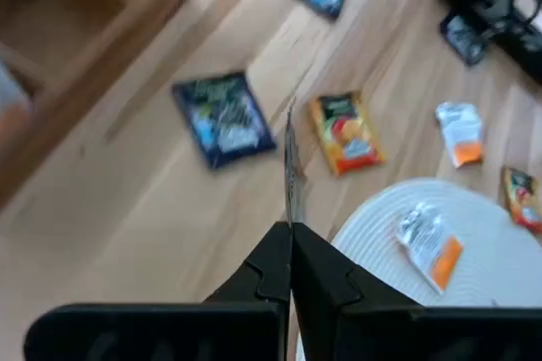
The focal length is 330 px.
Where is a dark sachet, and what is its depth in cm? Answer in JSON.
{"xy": [215, 99], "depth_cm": 26.0}
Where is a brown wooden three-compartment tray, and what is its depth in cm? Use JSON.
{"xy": [67, 43], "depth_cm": 22.3}
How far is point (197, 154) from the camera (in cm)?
24.7
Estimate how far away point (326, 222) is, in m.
0.274
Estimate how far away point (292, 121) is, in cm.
28.9
